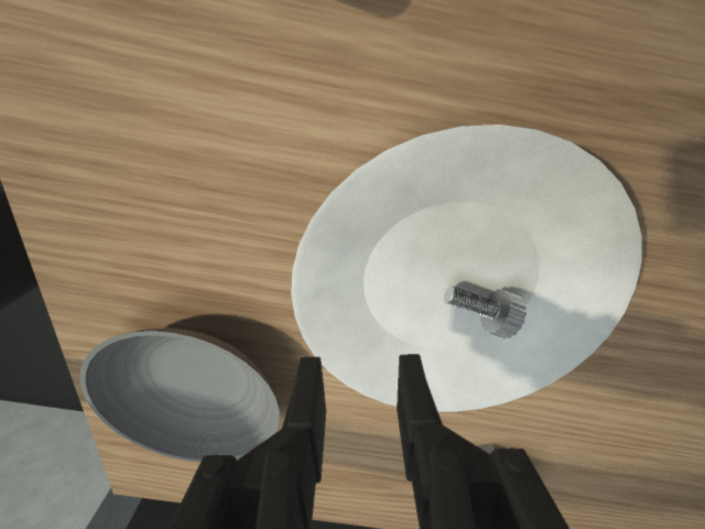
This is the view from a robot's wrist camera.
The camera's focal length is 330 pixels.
distance camera to the bowl at pixel x=180, y=393:
0.233 metres.
distance camera to the bolt at pixel x=497, y=310:
0.168 metres.
closer: the spot at x=320, y=295 or the spot at x=228, y=126:
The spot at x=228, y=126.
